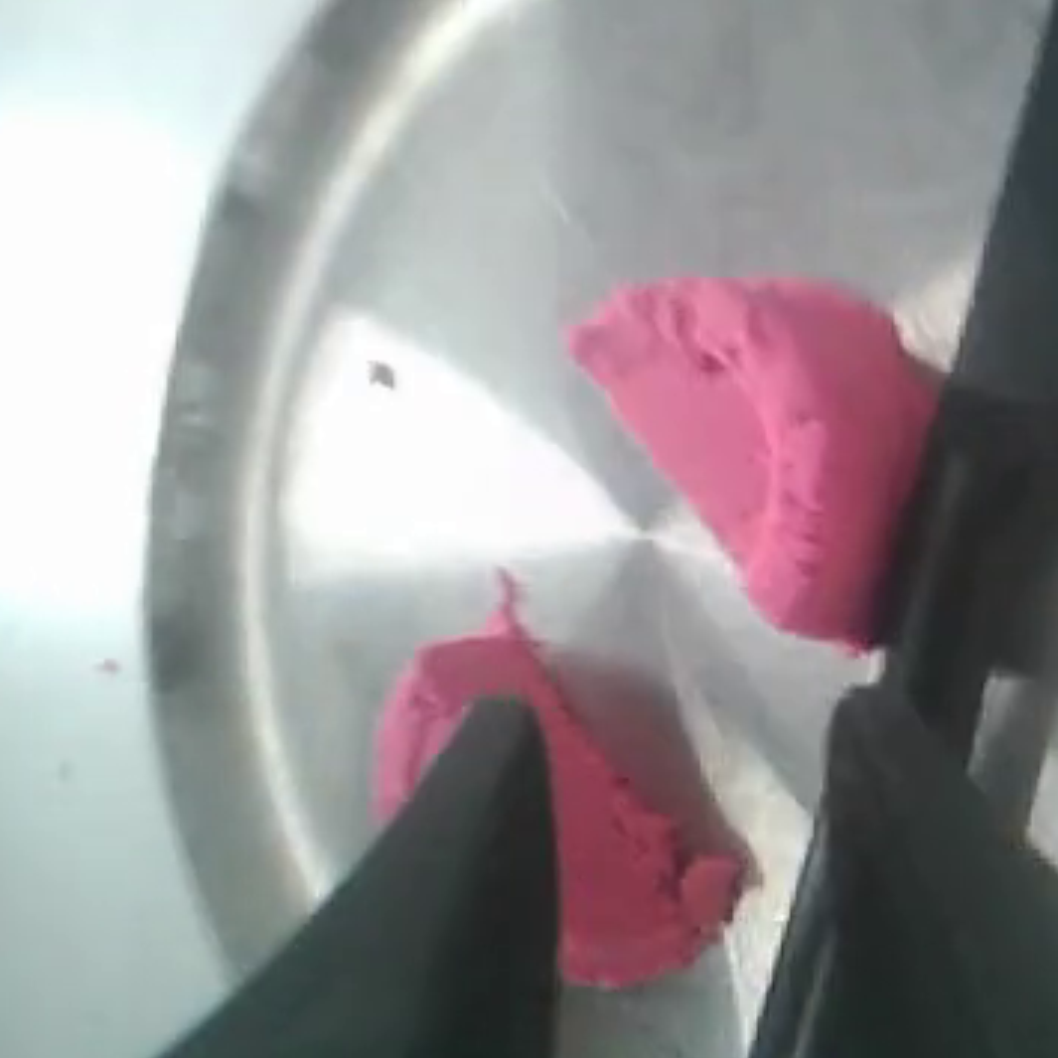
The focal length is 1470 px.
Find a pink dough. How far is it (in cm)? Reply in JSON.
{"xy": [827, 442], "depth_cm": 21.7}
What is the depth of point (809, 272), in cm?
24.5
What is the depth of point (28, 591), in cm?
38.3
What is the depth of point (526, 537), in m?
0.281
